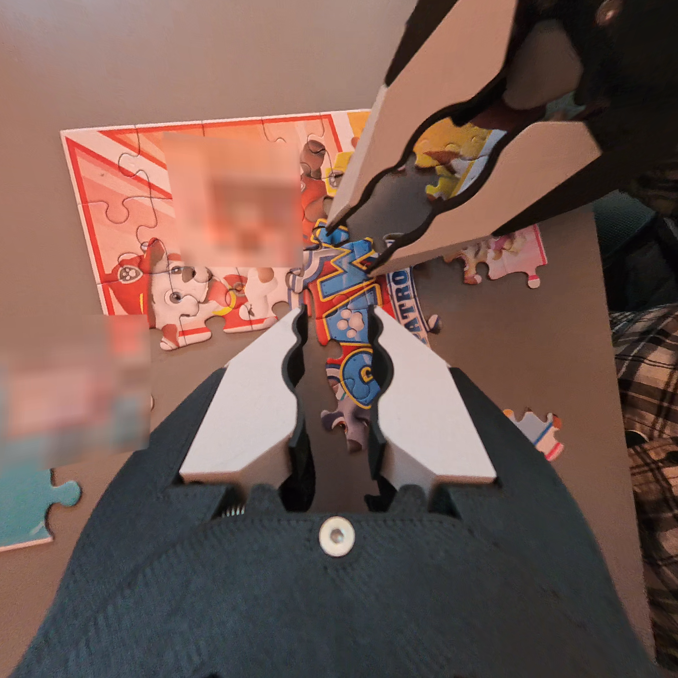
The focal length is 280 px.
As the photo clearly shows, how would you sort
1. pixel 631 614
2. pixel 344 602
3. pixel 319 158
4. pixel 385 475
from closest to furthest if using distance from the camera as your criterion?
pixel 344 602 < pixel 385 475 < pixel 319 158 < pixel 631 614

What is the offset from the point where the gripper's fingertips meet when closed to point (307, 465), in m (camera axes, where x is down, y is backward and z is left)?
(0.084, -0.003, 0.017)

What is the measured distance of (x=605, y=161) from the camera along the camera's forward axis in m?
0.099

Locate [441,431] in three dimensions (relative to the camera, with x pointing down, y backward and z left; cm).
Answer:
(2.3, -7.2, -2.6)

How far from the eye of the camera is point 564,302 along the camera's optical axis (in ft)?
0.643

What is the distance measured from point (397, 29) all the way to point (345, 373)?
22.1 cm

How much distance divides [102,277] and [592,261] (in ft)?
1.002

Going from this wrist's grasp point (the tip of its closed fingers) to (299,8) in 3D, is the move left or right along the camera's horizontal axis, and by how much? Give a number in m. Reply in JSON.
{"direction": "left", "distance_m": 0.023}

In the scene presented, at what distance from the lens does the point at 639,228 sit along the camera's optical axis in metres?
0.335

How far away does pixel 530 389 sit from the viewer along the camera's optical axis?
0.187 meters

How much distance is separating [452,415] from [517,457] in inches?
0.66

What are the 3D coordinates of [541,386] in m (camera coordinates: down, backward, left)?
(0.031, -0.189, -0.134)

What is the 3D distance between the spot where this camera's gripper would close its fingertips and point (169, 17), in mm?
183

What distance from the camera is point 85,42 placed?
0.474 feet

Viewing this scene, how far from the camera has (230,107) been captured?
15.8 cm

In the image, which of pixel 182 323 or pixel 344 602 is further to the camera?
pixel 182 323

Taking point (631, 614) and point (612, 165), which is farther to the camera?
point (631, 614)

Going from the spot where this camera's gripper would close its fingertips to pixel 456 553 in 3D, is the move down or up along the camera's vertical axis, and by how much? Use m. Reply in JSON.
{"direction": "down", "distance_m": 0.051}

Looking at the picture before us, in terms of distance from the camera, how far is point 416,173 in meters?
0.179

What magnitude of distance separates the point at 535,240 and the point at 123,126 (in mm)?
253

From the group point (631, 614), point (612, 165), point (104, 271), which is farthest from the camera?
point (631, 614)

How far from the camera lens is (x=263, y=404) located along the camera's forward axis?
0.080 meters

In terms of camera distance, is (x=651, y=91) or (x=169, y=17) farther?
(x=169, y=17)

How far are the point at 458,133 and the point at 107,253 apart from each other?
0.715 feet

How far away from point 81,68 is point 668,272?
74.5 cm

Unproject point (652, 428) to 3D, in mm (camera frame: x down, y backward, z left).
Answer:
(76, -242, -267)

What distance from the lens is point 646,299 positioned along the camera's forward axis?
466mm
